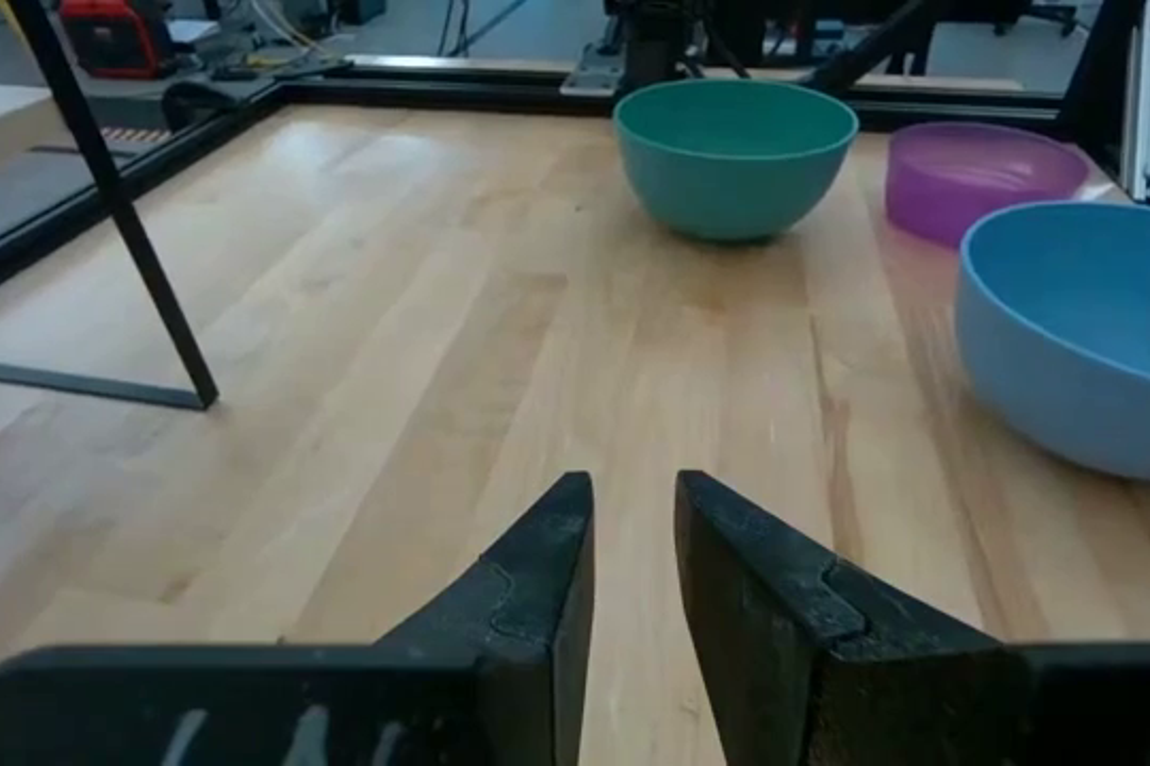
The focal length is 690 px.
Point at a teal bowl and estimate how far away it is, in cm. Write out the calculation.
Position in the image: (701, 158)
Edges: (622, 159), (844, 159)
Size in the image = 844 - 622 = 222 px
Actual size ≈ 12.5 cm
Distance from the camera = focal length × actual size / size in the image = 690 × 12.5 / 222 = 38.9 cm
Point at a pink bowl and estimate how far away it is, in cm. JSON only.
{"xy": [942, 184], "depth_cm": 42.3}
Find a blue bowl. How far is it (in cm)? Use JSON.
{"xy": [1104, 286], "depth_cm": 32.5}
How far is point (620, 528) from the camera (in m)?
0.27
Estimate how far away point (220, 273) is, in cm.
42.6
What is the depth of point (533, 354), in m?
0.35
